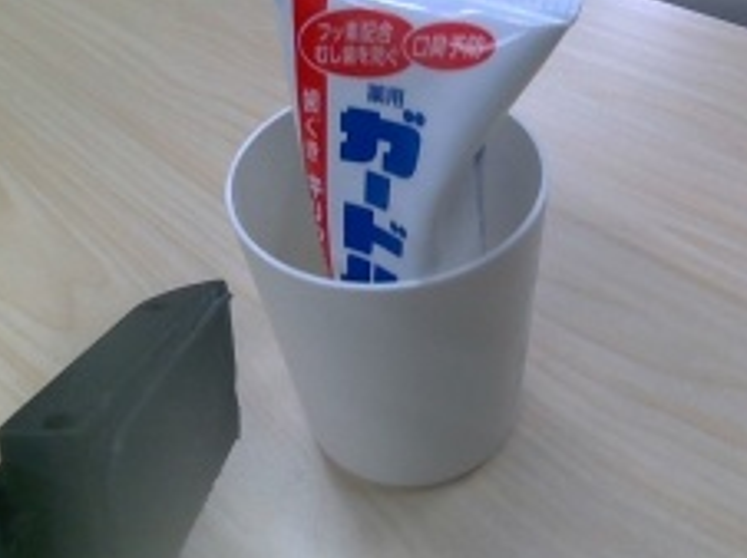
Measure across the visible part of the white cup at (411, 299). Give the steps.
True span ≈ 6.3 cm
Edges: (261, 297), (528, 301)
Apparent span = √((528 − 261)² + (301 − 297)²) = 267 px
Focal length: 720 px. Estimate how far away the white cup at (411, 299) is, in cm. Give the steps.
Distance from the camera = focal length × true span / apparent span = 720 × 6.3 / 267 = 17.0 cm
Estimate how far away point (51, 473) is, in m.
0.064
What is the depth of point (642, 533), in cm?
20.6
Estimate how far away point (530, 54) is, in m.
0.118
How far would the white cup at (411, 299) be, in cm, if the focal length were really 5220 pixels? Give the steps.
Distance from the camera = focal length × true span / apparent span = 5220 × 6.3 / 267 = 123.2 cm
